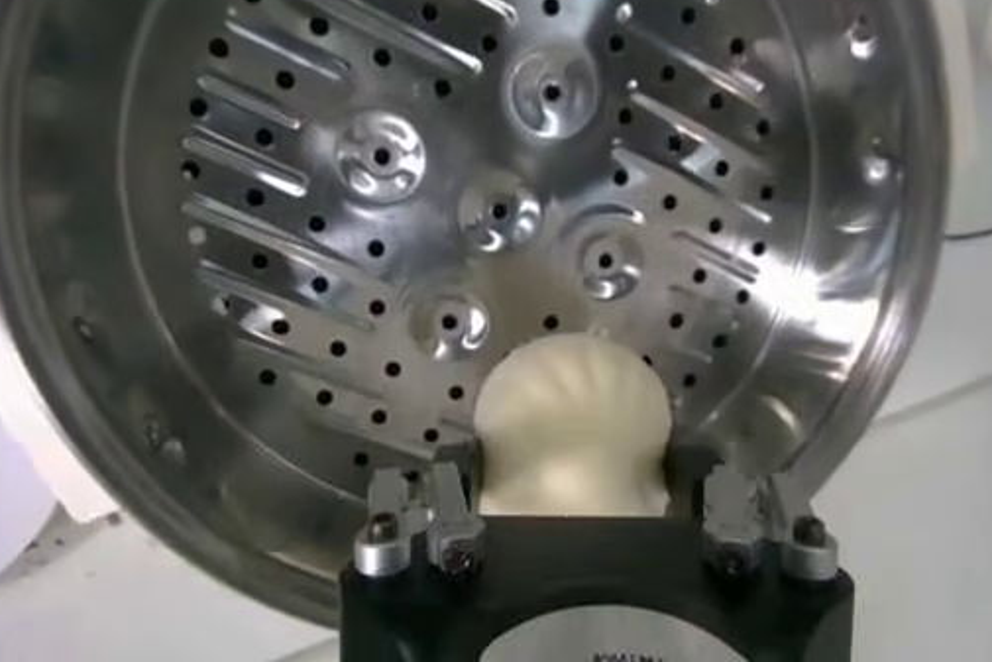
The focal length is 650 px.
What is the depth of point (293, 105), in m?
0.244
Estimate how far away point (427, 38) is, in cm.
24.5
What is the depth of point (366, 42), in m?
0.242
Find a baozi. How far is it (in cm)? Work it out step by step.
Location: (570, 427)
Edges: (476, 424), (670, 424)
Size in the image = 670 − 476 = 194 px
Physical size ≈ 7.0 cm
Depth = focal length × physical size / size in the image = 650 × 7.0 / 194 = 23.5 cm
